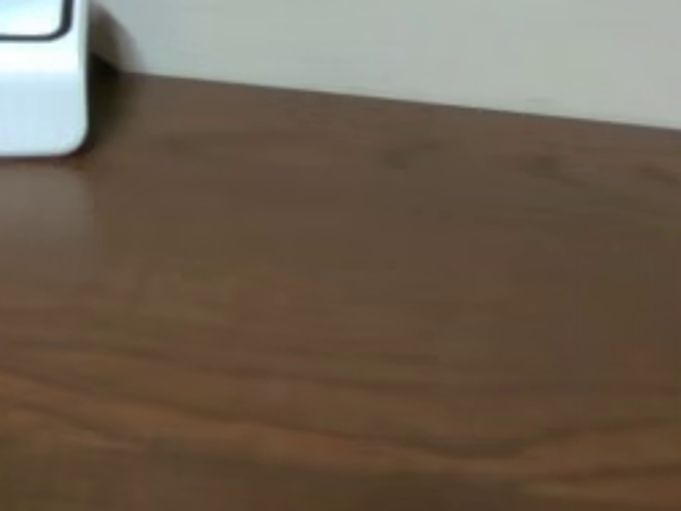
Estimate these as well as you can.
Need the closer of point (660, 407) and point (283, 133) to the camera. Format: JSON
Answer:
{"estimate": "point (660, 407)"}
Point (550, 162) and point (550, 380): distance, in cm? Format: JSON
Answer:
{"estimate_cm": 21.4}
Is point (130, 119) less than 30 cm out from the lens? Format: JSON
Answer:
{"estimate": false}
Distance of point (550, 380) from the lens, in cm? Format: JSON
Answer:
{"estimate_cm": 37.6}
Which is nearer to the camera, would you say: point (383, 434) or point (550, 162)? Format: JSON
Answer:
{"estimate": "point (383, 434)"}
